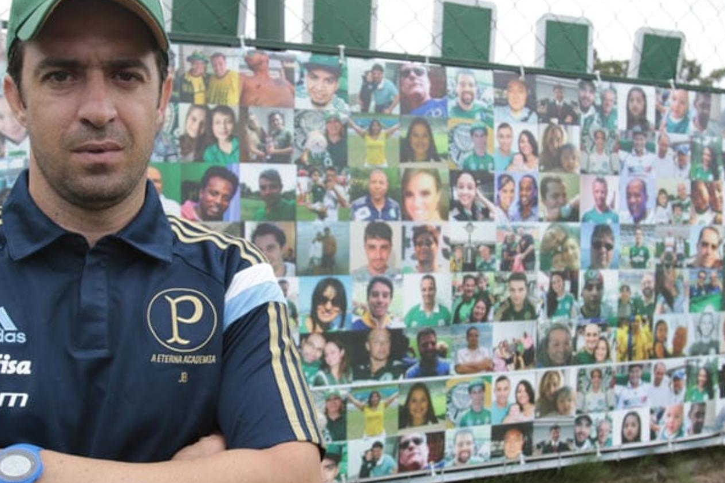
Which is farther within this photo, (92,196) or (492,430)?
(492,430)

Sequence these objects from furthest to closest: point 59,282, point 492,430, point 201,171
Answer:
point 492,430, point 201,171, point 59,282

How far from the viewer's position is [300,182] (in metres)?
2.55

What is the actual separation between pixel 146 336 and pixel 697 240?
268 cm

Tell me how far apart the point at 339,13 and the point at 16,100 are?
1436 millimetres

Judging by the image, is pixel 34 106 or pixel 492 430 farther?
pixel 492 430

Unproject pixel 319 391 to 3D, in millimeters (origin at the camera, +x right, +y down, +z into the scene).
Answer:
(-140, 494, 2559)

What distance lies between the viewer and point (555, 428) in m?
2.99

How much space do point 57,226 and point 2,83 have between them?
1155 mm

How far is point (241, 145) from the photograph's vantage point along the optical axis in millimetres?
2479

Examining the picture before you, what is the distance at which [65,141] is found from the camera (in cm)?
130

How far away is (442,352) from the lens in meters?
2.78

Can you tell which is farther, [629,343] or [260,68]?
[629,343]

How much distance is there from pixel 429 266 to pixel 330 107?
0.64 metres

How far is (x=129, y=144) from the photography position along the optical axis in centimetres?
133

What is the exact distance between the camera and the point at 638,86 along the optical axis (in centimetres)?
317

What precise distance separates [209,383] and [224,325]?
106 millimetres

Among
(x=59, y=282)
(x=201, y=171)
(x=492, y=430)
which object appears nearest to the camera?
(x=59, y=282)

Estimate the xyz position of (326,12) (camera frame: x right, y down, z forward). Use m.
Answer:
(-0.12, -0.75, 2.61)

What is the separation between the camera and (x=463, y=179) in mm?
2815

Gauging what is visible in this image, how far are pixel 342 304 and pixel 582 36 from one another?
55.2 inches

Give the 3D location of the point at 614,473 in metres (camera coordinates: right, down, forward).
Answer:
(1.01, 0.94, 3.17)

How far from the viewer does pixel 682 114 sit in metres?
3.28
